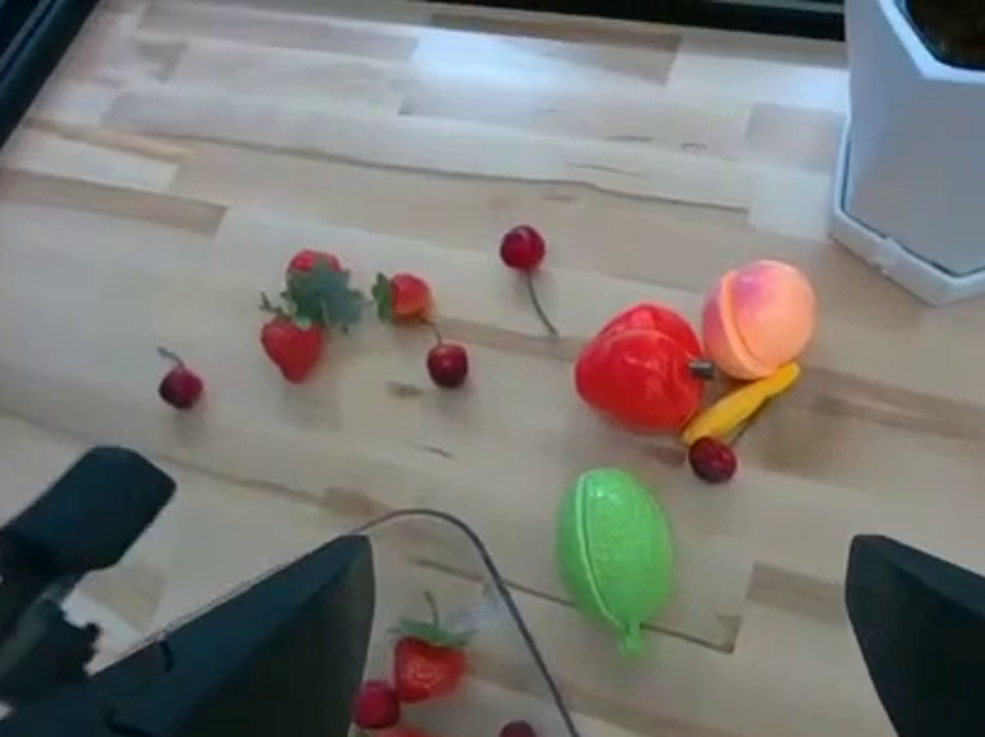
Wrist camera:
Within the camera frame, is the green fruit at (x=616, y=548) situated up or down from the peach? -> down
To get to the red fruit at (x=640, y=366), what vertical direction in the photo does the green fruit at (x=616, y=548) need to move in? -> up
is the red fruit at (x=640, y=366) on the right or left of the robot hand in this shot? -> right
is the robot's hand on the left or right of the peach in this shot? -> left
